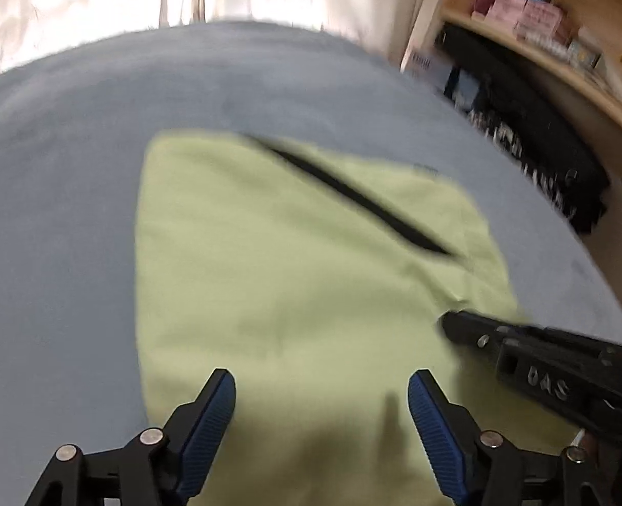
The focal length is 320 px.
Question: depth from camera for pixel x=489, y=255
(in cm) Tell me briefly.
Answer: From the lens, pixel x=489, y=255 is about 26.4 cm away.

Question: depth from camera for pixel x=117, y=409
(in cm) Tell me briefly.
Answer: From the lens, pixel x=117, y=409 is about 13.7 cm away.

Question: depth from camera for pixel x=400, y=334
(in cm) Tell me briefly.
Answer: From the lens, pixel x=400, y=334 is about 18.9 cm away.

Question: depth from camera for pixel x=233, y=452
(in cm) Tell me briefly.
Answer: From the lens, pixel x=233, y=452 is about 11.5 cm away.

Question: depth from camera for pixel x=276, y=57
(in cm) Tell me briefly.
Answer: From the lens, pixel x=276, y=57 is about 56.3 cm away.

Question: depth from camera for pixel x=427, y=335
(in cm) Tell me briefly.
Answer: From the lens, pixel x=427, y=335 is about 19.5 cm away.

